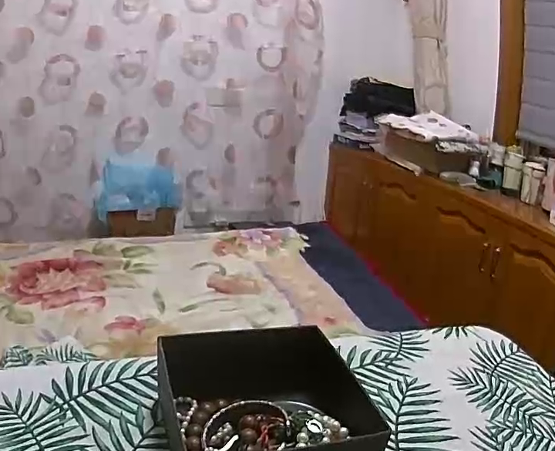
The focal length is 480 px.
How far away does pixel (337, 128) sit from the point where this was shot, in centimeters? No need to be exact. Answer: Around 246 cm.
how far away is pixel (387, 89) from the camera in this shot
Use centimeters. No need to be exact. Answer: That's 226 cm.
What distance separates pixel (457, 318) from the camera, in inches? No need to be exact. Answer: Approximately 65 in.
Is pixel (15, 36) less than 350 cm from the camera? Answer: yes
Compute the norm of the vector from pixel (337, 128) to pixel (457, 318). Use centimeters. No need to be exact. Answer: Best guess: 121 cm.
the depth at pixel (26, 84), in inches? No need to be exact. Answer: Close to 71 in.
